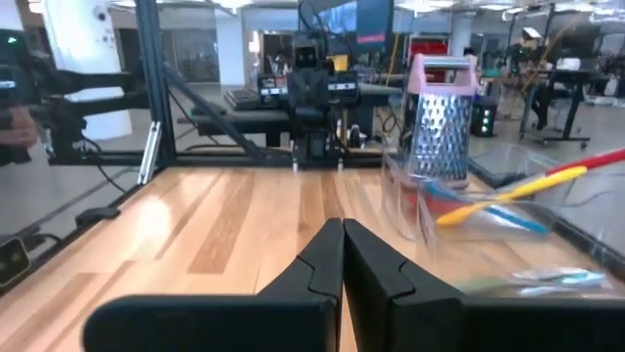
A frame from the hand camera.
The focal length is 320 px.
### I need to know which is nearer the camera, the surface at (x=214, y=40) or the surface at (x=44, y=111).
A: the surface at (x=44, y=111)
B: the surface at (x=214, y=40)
A: the surface at (x=44, y=111)

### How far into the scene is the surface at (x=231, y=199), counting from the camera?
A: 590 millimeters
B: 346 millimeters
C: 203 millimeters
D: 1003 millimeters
A: 590 millimeters

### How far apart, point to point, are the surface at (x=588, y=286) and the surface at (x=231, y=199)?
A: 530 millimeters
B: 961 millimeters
A: 530 millimeters

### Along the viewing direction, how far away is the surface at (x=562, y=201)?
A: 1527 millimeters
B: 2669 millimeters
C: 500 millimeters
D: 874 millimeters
C: 500 millimeters

